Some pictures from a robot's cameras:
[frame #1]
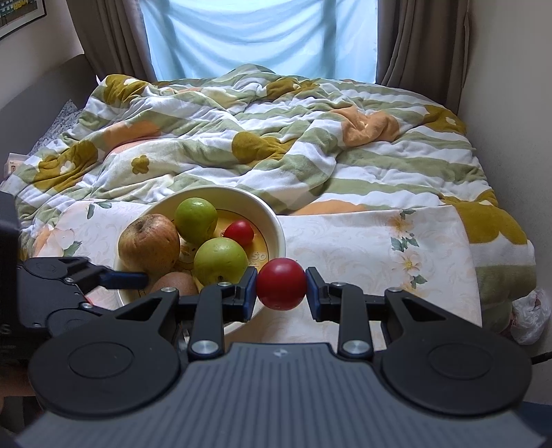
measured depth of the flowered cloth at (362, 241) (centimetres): 28.9
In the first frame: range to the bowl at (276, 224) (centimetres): 26.8
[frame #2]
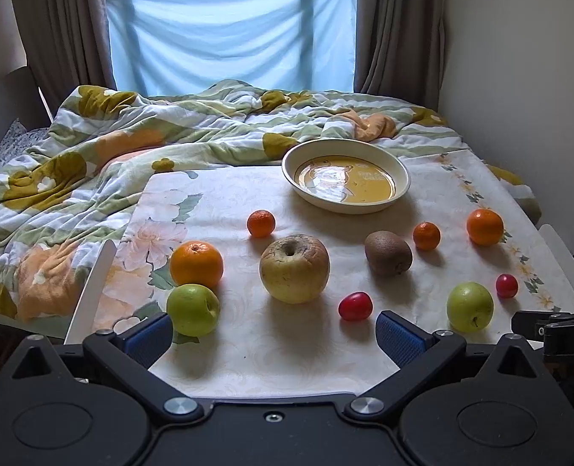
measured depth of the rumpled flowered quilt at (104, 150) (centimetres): 87.7
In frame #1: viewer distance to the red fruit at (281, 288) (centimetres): 12.3
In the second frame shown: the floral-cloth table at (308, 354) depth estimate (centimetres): 28.3
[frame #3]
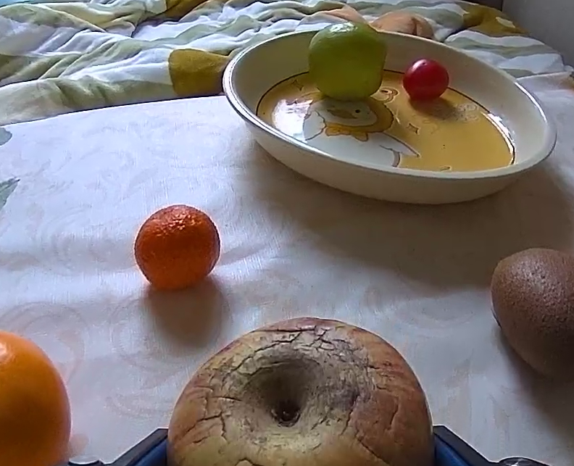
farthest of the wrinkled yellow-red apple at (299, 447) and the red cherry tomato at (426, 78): red cherry tomato
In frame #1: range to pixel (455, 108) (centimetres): 96.1
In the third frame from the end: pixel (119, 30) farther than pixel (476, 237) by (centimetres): 56.6
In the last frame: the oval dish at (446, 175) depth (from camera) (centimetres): 23.7
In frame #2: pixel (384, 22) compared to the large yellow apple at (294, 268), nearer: large yellow apple at (294, 268)
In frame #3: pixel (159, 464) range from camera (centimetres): 11.8
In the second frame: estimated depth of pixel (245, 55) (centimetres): 144.6
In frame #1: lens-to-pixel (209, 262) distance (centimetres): 22.7
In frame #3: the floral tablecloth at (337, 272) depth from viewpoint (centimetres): 23.5
